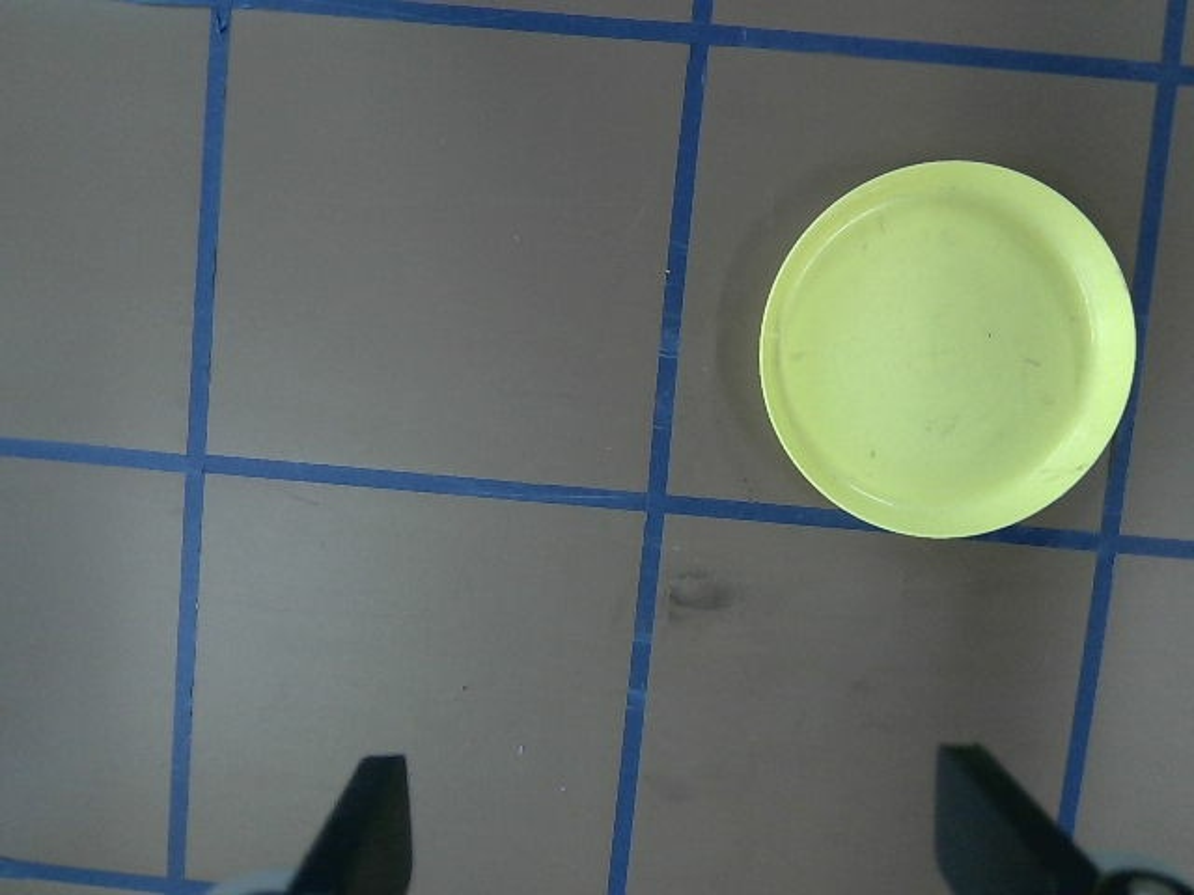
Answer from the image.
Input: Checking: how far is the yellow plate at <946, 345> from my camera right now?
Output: 0.440 m
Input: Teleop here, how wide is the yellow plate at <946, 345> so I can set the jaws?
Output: 0.185 m
